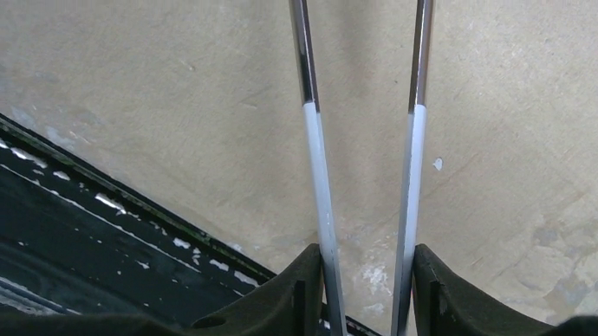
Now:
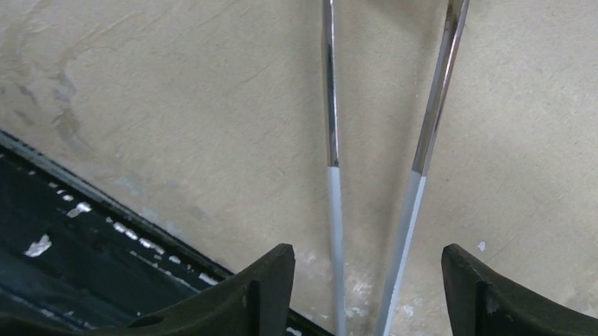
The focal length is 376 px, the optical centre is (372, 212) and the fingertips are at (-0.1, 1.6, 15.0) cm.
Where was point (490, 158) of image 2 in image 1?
[446, 56]
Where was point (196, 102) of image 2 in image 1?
out of view
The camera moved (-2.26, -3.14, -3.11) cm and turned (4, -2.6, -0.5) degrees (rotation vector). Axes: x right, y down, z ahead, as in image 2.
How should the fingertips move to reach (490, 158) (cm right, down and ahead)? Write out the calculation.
Match in image 1: (446, 56)
Lens distortion: small
Without the rotation = (446, 56) rotated by (-4, 2.6, 0.5) degrees = (463, 85)
Shift in y = 85 - 158 = -73 px
Pixels from centre = 85 - 212 = -127 px
Depth = (focal length · move down - pixels from centre · move ahead) / shift = (376 · (-3.14) - (-127) · (-3.11)) / (-73) = (-1180.64 - 394.97) / (-73) = -1575.61 / (-73) = 21.6 cm
Right of the camera = (x - centre x) · depth / focal length = (490 - 372) · 21.6 / 376 = 6.8 cm
Down from the camera = (y - centre y) · depth / focal length = (158 - 212) · 21.6 / 376 = -3.1 cm
Offset = (right, down, depth) - fingertips = (6.8, -3.1, 21.6) - (-0.1, 1.6, 15.0) = (6.9, -4.7, 6.6) cm
Between the fingers? no
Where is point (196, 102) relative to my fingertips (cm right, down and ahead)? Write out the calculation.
Match in image 1: out of view, so can't triangulate
Depth by eye ≈ 18.9 cm
Right of the camera ≈ -9.0 cm
Down from the camera ≈ -5.6 cm
Offset = (right, down, depth) - fingertips = (-9.0, -5.6, 18.9) - (-0.1, 1.6, 15.0) = (-8.9, -7.2, 3.9) cm
Between the fingers? no
